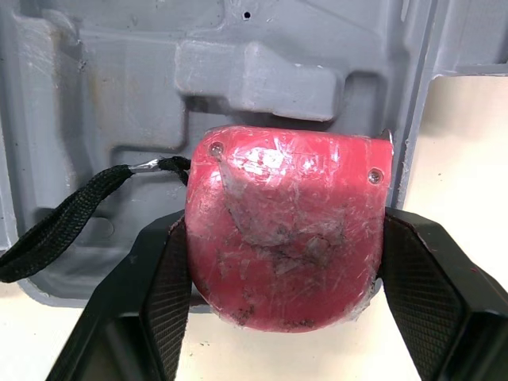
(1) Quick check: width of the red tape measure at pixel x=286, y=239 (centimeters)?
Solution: 5 cm
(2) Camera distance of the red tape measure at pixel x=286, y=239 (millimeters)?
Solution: 82 mm
